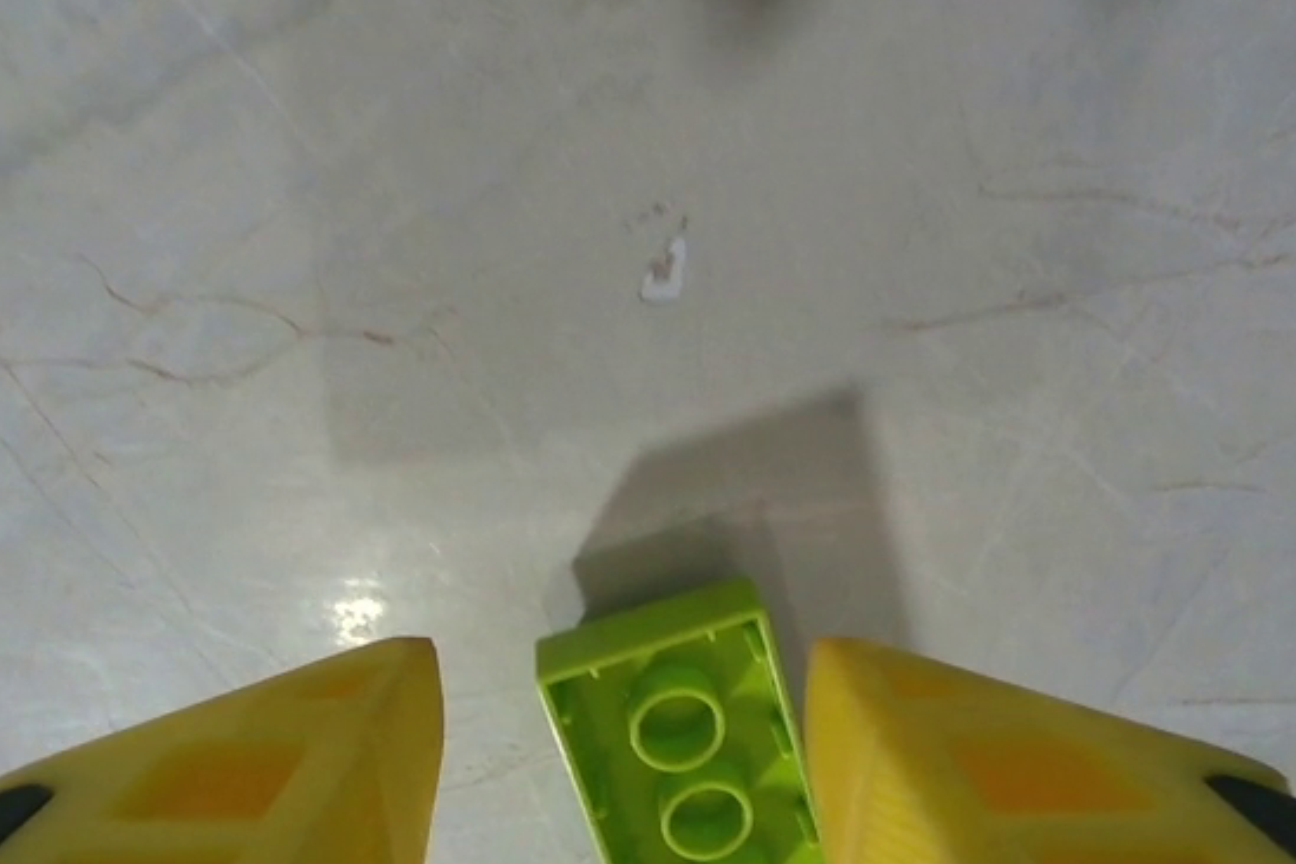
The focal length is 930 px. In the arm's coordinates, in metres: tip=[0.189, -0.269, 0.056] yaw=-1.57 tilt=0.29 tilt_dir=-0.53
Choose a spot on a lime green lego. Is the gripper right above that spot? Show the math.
Lime green lego: at (666, 702)
Going straight down, the gripper lands at: (578, 529)
Offset right in the image: about 0.012 m
Offset up in the image: about -0.023 m
Image right, in the arm's axes = (cos(yaw), sin(yaw)) = (cos(-1.57), sin(-1.57)) = (0.001, -1.000)
Image up, in the arm's axes = (-sin(yaw), cos(yaw)) = (1.000, 0.001)
Move = offset right * image right + offset up * image up = 0.012 * (0.001, -1.000) + (-0.023) * (1.000, 0.001) = (-0.023, -0.012) m
Target = tip + move = (0.189, -0.269) + (-0.023, -0.012) = (0.166, -0.281) m
Distance to move = sqrt((-0.023)^2 + (-0.012)^2) = 0.026 m
Lined up (within 0.02 m)? 0.026 >= 0.02, so no
